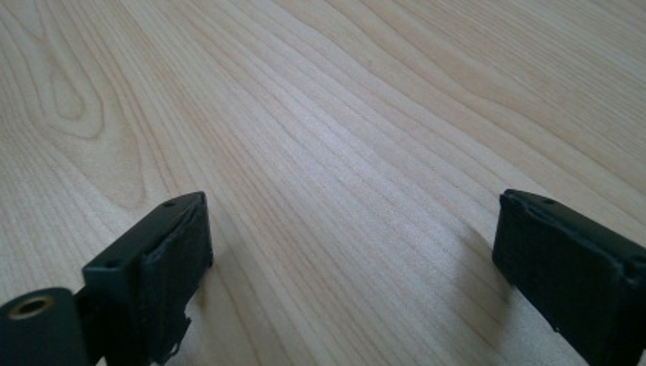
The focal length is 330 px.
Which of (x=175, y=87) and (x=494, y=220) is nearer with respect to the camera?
(x=494, y=220)

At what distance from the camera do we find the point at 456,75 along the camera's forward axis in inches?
5.36

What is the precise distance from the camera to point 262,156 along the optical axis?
0.385 ft

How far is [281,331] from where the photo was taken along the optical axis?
9.1 cm

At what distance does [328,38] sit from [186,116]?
0.07m

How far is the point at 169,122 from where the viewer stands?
0.12m

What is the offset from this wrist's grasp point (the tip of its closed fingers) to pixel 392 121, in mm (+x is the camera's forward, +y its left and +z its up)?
(13, -18, 30)

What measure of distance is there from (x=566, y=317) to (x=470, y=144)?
68 millimetres

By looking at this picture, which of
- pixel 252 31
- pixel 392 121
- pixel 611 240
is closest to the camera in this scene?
pixel 611 240

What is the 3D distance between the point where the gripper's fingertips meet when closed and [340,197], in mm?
4

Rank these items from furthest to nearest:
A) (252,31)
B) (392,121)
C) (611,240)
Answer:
(252,31) > (392,121) > (611,240)

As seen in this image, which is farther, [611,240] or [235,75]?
[235,75]

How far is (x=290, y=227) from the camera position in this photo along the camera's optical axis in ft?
0.34

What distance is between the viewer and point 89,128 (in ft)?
0.40

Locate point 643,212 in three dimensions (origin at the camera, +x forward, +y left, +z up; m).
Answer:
(0.109, -0.106, -0.010)

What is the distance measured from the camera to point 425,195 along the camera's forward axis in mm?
111

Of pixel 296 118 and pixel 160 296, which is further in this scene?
pixel 296 118

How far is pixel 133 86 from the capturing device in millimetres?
132

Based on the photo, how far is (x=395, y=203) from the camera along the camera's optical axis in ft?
0.36

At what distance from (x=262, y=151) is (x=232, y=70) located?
0.140 ft

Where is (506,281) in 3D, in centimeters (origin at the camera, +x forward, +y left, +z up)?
(9.8, -5.5, -3.0)

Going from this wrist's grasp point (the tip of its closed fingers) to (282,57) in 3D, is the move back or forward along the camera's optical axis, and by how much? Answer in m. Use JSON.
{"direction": "forward", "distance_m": 0.028}

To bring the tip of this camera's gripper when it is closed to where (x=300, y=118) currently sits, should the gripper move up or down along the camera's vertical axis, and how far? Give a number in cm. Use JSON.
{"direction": "up", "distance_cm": 3.1}

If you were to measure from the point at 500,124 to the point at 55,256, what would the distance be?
0.16m

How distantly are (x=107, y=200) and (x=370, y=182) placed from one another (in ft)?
0.29

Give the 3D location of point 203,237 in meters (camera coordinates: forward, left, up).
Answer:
(0.083, 0.030, -0.014)

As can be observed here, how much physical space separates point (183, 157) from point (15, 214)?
0.06m
